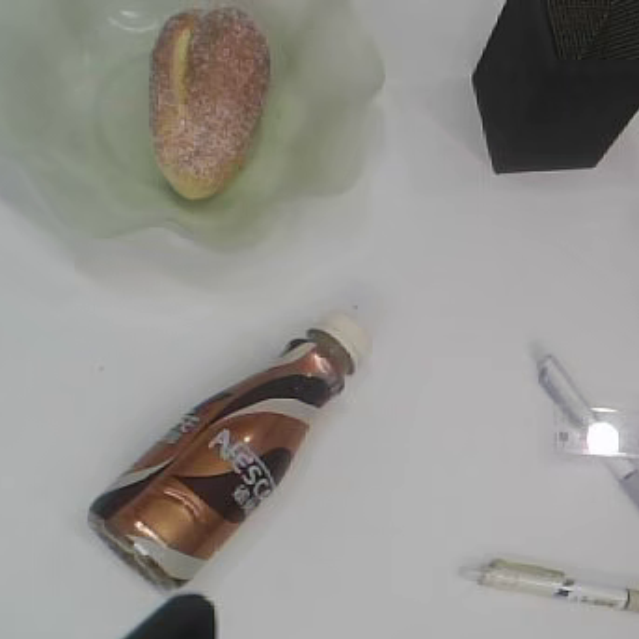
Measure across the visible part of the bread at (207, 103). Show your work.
Real size ≈ 5.7 cm
Opposite edges: (151, 103), (263, 103)
Apparent size = 263 - 151 = 112 px
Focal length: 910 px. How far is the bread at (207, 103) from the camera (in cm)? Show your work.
Depth = focal length · real size / apparent size = 910 · 5.7 / 112 = 46.3 cm
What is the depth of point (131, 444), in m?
0.476
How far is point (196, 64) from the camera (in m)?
0.478
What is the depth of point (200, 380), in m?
0.494
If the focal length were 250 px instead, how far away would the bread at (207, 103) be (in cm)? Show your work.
Depth = focal length · real size / apparent size = 250 · 5.7 / 112 = 12.7 cm
